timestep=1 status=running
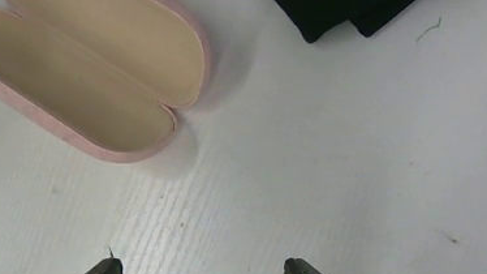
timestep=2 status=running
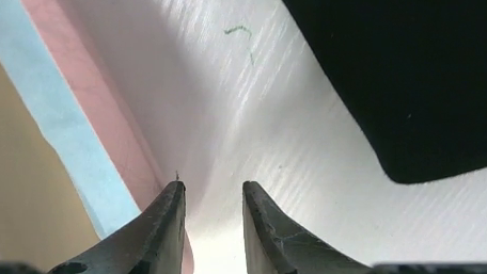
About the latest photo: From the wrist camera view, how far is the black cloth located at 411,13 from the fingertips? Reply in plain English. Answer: 90mm from the fingertips.
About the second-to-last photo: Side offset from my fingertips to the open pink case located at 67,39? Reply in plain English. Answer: About 86mm left.
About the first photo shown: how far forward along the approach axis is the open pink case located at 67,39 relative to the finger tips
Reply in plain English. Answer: The open pink case located at 67,39: 200mm.
